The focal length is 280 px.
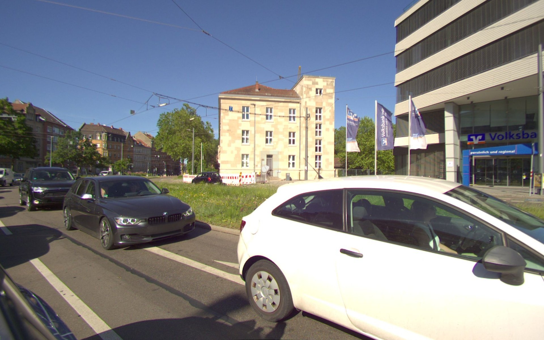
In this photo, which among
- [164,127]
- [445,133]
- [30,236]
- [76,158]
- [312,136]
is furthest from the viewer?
[76,158]

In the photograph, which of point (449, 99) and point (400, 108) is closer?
point (449, 99)

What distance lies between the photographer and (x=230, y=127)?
41888 millimetres

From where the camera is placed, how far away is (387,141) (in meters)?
23.0

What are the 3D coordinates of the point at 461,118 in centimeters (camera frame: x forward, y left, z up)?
(2972, -2032, 512)

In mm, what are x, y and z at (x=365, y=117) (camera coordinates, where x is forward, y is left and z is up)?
(69274, -24002, 12298)

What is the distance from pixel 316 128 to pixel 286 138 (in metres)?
8.83

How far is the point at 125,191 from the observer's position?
7.66 metres

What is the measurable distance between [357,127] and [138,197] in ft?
71.6

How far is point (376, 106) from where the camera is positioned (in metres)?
23.2

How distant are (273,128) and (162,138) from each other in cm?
3034

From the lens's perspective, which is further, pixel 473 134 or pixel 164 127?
pixel 164 127

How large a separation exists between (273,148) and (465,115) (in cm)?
2398

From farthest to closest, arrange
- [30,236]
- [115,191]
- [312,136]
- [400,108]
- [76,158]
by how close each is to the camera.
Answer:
[76,158]
[312,136]
[400,108]
[115,191]
[30,236]

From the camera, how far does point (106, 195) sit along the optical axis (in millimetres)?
6921

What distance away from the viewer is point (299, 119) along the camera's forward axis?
1718 inches

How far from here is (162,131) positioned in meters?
64.6

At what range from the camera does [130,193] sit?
7.44 metres

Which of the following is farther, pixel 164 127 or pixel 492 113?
pixel 164 127

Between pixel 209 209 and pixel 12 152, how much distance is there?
54241mm

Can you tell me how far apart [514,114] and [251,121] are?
99.1 ft

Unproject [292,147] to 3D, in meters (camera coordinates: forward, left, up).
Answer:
(43.45, -3.83, 3.28)

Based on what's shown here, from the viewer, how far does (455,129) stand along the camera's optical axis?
28459 millimetres
